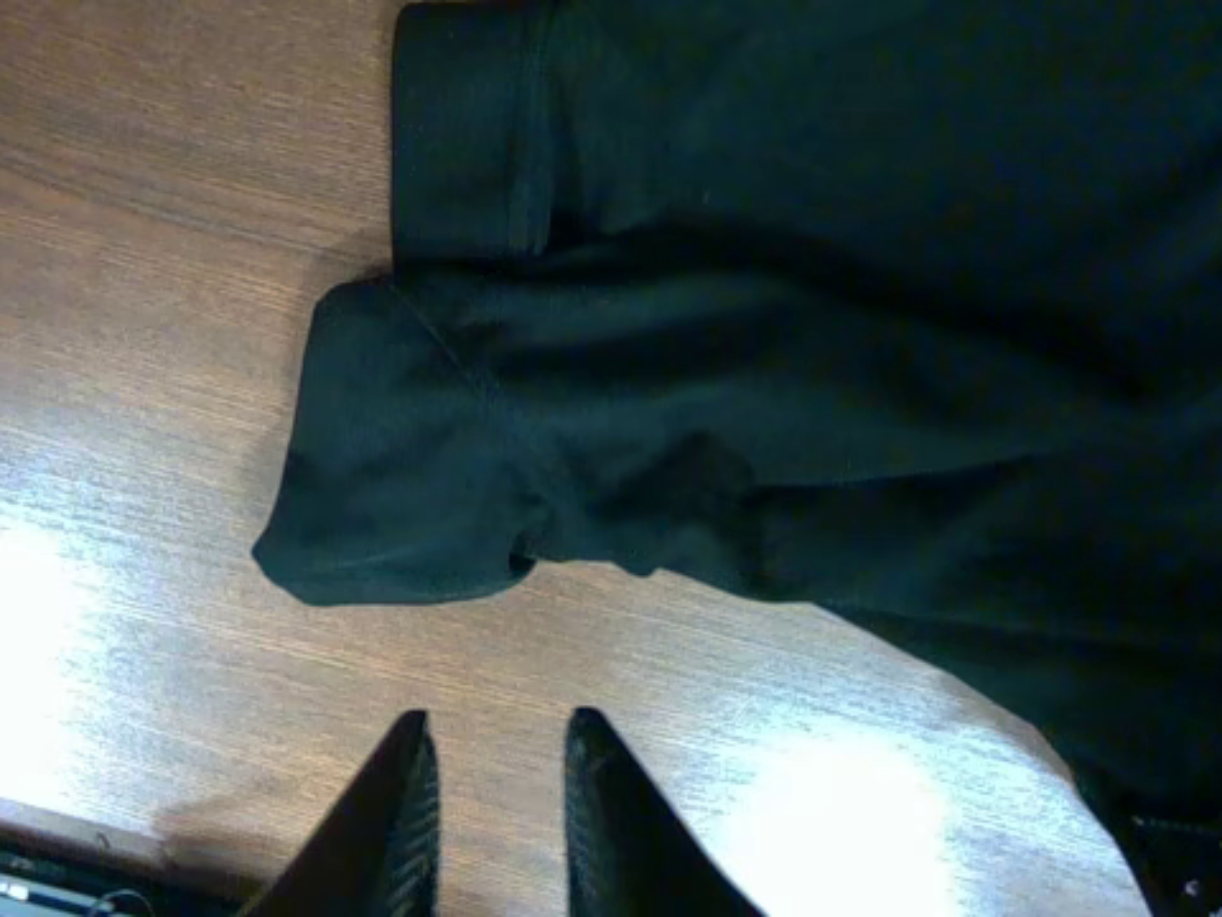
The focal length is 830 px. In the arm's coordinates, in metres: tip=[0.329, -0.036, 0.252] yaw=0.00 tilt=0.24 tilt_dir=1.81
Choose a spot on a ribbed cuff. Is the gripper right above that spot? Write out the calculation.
Ribbed cuff: pixel (469, 85)
Where the gripper would land: (540, 423)
Offset right in the image ~ -0.030 m
Offset up in the image ~ 0.123 m
Image right, in the arm's axes = (cos(yaw), sin(yaw)) = (cos(0.00), sin(0.00)) = (1.000, 0.000)
Image up, in the arm's axes = (-sin(yaw), cos(yaw)) = (0.000, 1.000)
Move = offset right * image right + offset up * image up = -0.030 * (1.000, 0.000) + 0.123 * (0.000, 1.000) = (-0.030, 0.123) m
Target = tip + move = (0.329, -0.036) + (-0.030, 0.123) = (0.299, 0.087) m
Length of the move = sqrt((-0.030)**2 + 0.123**2) = 0.127 m
Lined up (within 0.02 m)? 0.127 >= 0.02, so no
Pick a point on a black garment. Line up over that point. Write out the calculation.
Black garment: pixel (838, 329)
Where the gripper would land: (540, 423)
Offset right in the image ~ 0.113 m
Offset up in the image ~ 0.034 m
Image right, in the arm's axes = (cos(yaw), sin(yaw)) = (cos(0.00), sin(0.00)) = (1.000, 0.000)
Image up, in the arm's axes = (-sin(yaw), cos(yaw)) = (0.000, 1.000)
Move = offset right * image right + offset up * image up = 0.113 * (1.000, 0.000) + 0.034 * (0.000, 1.000) = (0.113, 0.034) m
Target = tip + move = (0.329, -0.036) + (0.113, 0.034) = (0.442, -0.002) m
Length of the move = sqrt(0.113**2 + 0.034**2) = 0.118 m
Already lined up (within 0.02 m)? 0.118 >= 0.02, so no
